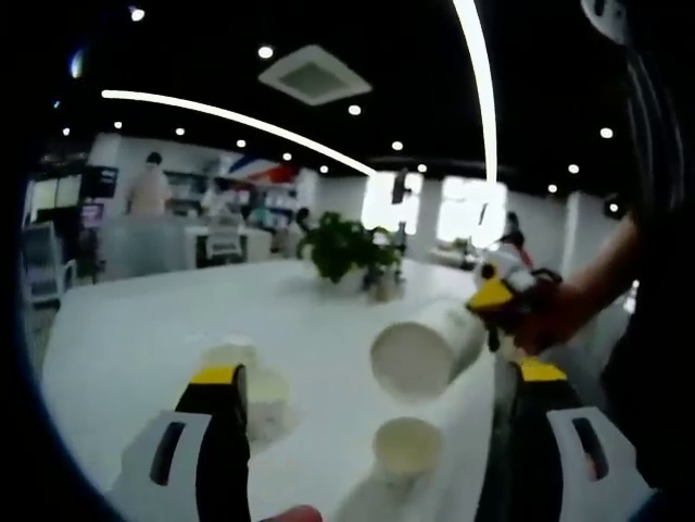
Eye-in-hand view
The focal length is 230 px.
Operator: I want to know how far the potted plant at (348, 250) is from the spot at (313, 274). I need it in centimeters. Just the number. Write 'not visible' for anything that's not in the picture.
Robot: 39.1
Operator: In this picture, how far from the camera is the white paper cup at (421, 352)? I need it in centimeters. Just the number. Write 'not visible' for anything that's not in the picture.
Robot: 12.7
